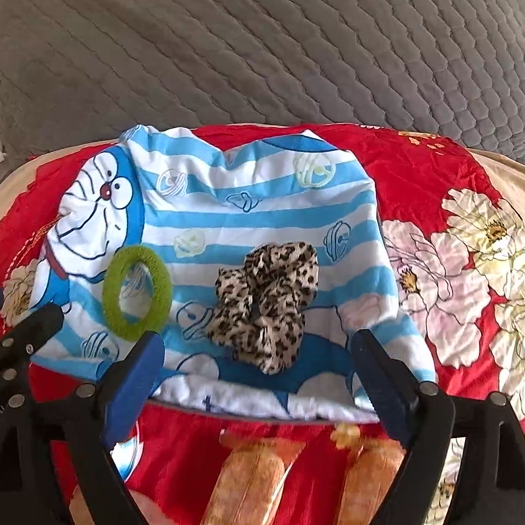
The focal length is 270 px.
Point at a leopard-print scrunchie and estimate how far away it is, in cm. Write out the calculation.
Position in the image: (262, 298)
Opposite edges: (216, 286), (302, 313)
Apparent span = sqrt((302 - 216)^2 + (313 - 286)^2) = 90 px
Real span: about 6.5 cm
Distance = focal length * real span / apparent span = 270 * 6.5 / 90 = 19.5 cm
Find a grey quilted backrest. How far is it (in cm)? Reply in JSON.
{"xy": [304, 43], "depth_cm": 35.3}
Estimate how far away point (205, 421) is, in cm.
16.9
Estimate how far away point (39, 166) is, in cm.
37.3
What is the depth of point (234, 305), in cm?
19.2
